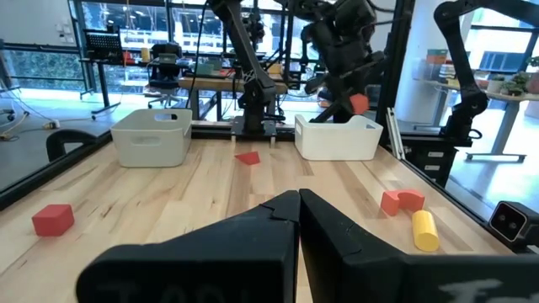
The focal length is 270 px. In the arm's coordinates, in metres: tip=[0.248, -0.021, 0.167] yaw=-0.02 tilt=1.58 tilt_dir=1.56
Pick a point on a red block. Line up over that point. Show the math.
Red block: at (53, 220)
Where the gripper would land: below the image
Gap right in the image ≈ -0.283 m
Gap up in the image ≈ 0.199 m
Image right, in the arm's axes = (cos(yaw), sin(yaw)) = (cos(-0.02), sin(-0.02)) = (1.000, -0.020)
Image up, in the arm's axes = (-sin(yaw), cos(yaw)) = (0.020, 1.000)
Move = gap right · image right + gap up · image up = -0.283 · (1.000, -0.020) + 0.199 · (0.020, 1.000) = (-0.279, 0.205) m
Target = tip + move = (0.248, -0.021) + (-0.279, 0.205) = (-0.031, 0.184) m
Length of the move = √((-0.279)² + 0.205²) = 0.346 m
Lined up already (within 0.02 m)? 0.346 ≥ 0.02, so no
